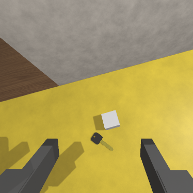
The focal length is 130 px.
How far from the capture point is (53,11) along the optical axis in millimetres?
521

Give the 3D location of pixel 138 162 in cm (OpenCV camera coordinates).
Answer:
(8.2, 12.9, 25.2)

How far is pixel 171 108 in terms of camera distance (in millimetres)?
269

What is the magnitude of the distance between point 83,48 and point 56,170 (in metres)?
0.62

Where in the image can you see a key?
[99, 140]

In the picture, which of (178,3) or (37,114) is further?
(178,3)

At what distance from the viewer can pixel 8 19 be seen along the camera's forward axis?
524 mm

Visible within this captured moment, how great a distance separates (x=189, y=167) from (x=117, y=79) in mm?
226

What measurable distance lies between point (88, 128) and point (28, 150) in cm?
14.7

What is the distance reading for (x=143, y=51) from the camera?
844 mm

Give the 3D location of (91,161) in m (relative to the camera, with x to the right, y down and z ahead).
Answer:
(-0.008, 0.134, 0.271)

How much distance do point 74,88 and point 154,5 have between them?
1.759ft

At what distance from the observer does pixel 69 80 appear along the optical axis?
3.362 feet

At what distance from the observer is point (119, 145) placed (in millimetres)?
269

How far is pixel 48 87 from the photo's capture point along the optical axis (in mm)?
1302

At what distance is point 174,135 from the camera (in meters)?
0.25

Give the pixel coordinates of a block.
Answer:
(110, 120)
